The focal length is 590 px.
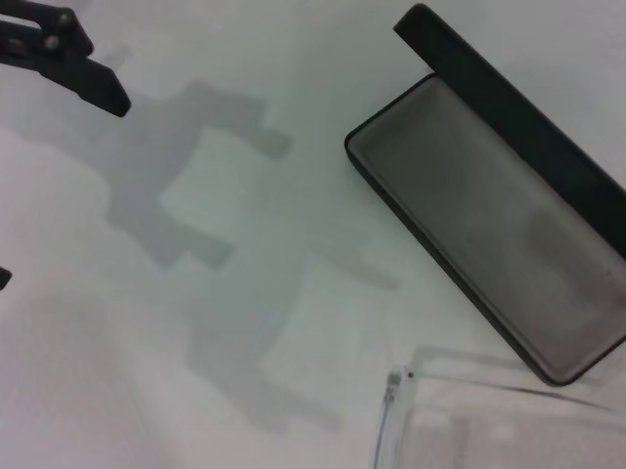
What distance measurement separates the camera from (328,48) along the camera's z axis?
35.9 centimetres

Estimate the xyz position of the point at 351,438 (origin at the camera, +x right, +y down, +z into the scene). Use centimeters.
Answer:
(1.5, 9.6, 28.3)

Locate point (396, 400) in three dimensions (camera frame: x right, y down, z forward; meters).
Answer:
(0.037, 0.079, 0.285)

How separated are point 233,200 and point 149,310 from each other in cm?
7.6

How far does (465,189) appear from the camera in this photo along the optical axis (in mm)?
308

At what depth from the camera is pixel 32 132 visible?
37.9 cm

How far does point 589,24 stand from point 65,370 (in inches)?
13.57

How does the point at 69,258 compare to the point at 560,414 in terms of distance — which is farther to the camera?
the point at 69,258

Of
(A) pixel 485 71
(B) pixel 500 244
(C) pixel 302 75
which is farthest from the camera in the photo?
(C) pixel 302 75

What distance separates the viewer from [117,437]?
30.3cm

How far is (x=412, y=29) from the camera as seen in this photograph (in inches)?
10.44

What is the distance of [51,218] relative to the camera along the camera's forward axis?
0.355 meters

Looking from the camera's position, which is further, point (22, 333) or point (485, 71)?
point (22, 333)

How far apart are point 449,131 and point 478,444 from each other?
0.159 meters

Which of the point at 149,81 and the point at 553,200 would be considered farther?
the point at 149,81

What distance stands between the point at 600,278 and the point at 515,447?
0.287 feet

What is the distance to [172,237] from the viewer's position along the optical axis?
1.104ft

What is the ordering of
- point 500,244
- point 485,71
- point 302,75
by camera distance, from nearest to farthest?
point 485,71 < point 500,244 < point 302,75

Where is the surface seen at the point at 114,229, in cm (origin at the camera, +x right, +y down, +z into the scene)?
(-11.9, -0.4, 34.5)

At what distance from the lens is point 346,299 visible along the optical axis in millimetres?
306

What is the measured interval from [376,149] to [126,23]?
0.648 ft

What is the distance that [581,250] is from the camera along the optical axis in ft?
0.943

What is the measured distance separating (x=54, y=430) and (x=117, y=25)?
0.837 feet
